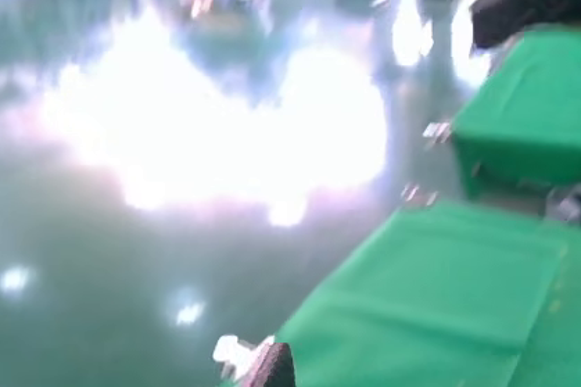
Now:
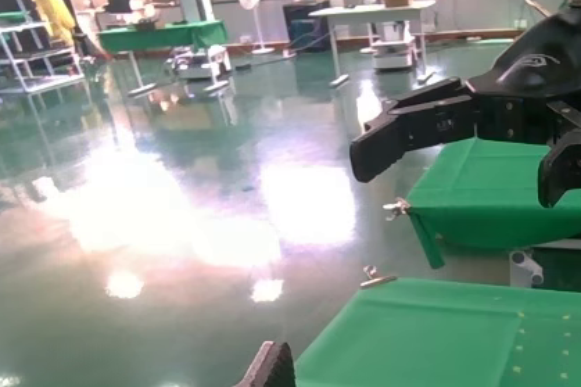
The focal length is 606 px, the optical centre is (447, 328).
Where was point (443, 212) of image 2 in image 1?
[485, 142]
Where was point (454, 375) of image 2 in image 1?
[490, 304]
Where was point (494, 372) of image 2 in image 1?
[531, 306]
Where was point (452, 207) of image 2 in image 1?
[495, 137]
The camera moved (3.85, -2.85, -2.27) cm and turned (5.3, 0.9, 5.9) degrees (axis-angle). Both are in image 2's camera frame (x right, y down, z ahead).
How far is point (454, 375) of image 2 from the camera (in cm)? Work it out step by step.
Same point in image 1: (490, 304)
Lens distortion: small
Corrected for the turn = (490, 304) rotated by (-5.3, -0.9, -5.9) degrees = (481, 356)
Disparity in x = 481 - 454 = 27 px
Pixels from centre = 481 - 447 = 34 px
Depth = (focal length * move right - pixels from centre * move ahead) / disparity = (606 * 3.85 - 34 * (-2.27)) / 27 = (2333.1 - (-77.18)) / 27 = 2410.28 / 27 = 89.3 cm
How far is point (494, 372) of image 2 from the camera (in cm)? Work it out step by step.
Same point in image 1: (531, 306)
Lens distortion: small
Corrected for the turn = (531, 306) rotated by (-5.3, -0.9, -5.9) degrees = (522, 354)
Disparity in x = 522 - 494 = 28 px
Pixels from centre = 522 - 447 = 75 px
Depth = (focal length * move right - pixels from centre * move ahead) / disparity = (606 * 3.85 - 75 * (-2.27)) / 28 = (2333.1 - (-170.25)) / 28 = 2503.35 / 28 = 89.4 cm
